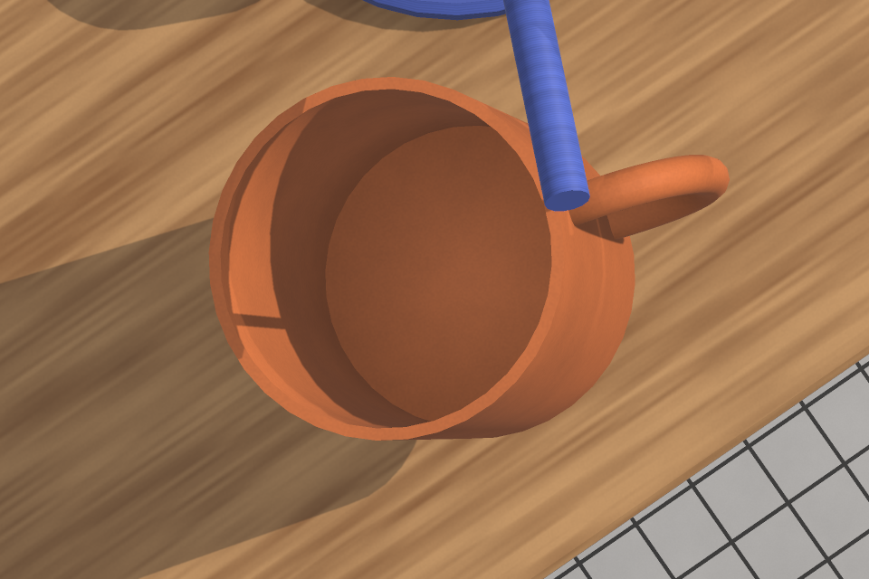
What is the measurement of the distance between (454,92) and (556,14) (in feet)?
0.59

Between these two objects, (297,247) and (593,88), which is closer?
(297,247)

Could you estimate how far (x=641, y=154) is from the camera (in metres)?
1.04

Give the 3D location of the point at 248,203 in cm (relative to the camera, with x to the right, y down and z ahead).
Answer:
(-4.7, -2.2, 89.6)

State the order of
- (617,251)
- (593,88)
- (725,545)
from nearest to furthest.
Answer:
1. (617,251)
2. (593,88)
3. (725,545)

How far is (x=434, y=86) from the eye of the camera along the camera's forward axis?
0.87m

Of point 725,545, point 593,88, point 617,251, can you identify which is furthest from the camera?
point 725,545

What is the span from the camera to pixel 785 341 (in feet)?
3.39

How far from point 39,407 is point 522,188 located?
163 millimetres

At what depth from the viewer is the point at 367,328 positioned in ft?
3.23

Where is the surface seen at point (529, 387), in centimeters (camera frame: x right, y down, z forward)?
(2.4, 2.5, 88.9)

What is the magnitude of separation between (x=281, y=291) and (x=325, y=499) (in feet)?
0.37

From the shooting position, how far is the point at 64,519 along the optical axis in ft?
3.38

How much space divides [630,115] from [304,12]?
0.10 metres

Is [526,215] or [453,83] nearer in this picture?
[526,215]

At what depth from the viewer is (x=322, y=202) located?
964 mm

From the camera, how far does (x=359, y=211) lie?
38.81 inches

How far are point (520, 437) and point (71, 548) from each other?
134mm

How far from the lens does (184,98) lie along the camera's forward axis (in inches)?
41.05

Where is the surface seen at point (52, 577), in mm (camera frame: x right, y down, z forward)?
(-111, 84, 1030)

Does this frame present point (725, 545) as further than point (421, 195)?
Yes

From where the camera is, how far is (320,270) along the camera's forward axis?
3.222 ft

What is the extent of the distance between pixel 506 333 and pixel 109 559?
0.467 ft
